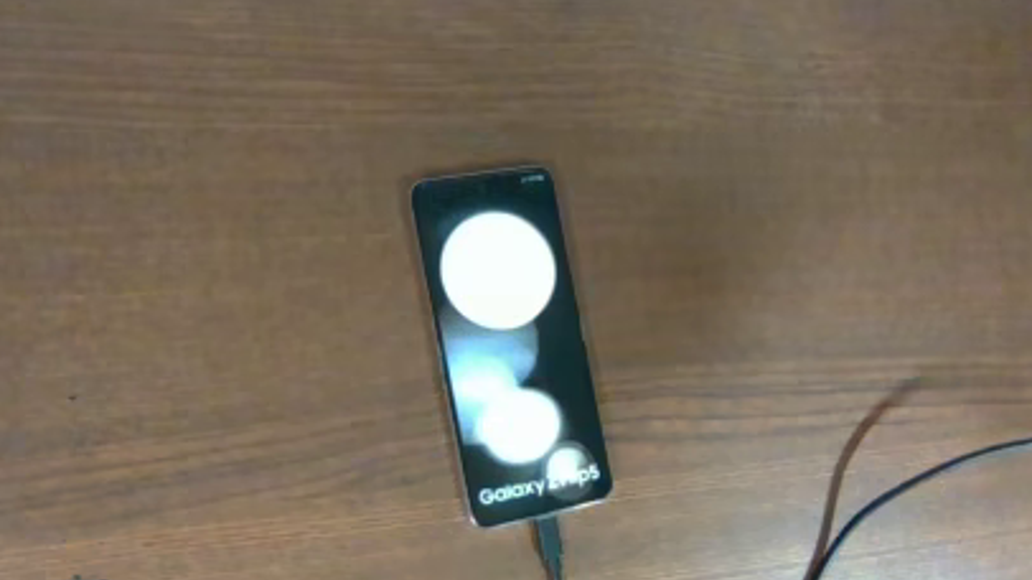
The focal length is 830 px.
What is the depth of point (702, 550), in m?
0.417
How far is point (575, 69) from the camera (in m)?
0.428
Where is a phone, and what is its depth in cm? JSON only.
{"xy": [532, 461], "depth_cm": 39.3}
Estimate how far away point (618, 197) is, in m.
0.426
